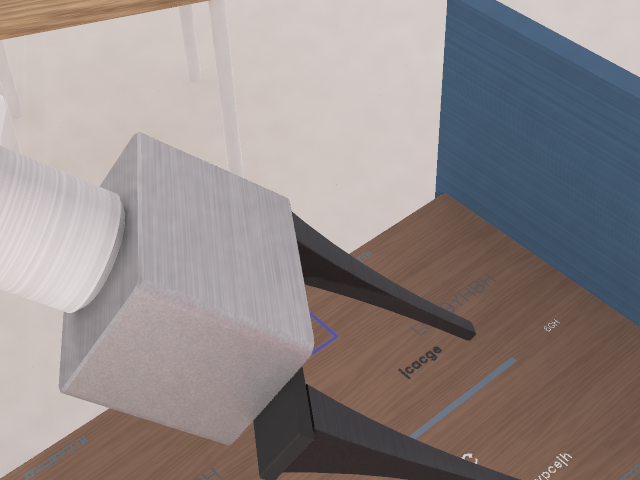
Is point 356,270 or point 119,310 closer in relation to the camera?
point 119,310

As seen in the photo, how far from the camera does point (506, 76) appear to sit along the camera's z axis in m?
0.822

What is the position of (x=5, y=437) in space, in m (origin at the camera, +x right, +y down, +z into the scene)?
(-0.486, 0.305, 1.664)

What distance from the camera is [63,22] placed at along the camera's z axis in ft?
5.511

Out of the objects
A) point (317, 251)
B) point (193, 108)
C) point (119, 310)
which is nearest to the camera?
point (119, 310)

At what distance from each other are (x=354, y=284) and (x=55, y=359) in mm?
1424

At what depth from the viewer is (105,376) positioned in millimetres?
334

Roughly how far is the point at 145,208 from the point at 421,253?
23.13 inches

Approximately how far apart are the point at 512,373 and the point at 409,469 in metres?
0.462

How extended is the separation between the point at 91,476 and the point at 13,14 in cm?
109.2

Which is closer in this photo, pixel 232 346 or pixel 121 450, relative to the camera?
pixel 232 346

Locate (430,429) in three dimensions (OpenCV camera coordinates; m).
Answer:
(0.080, 0.137, 0.781)

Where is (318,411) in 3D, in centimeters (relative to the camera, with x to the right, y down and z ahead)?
(0.0, 5.5, 34.3)

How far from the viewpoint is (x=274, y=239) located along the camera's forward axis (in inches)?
14.56

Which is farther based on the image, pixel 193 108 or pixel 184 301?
pixel 193 108

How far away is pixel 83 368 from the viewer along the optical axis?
33.0cm

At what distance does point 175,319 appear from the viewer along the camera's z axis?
0.322 m

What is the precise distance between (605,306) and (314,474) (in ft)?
0.910

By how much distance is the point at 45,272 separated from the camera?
0.328m

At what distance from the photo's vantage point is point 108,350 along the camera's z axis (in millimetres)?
326

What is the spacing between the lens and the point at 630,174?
0.770 meters

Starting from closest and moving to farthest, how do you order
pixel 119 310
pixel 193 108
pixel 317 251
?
pixel 119 310
pixel 317 251
pixel 193 108

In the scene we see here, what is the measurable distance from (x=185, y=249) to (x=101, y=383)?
0.049 meters
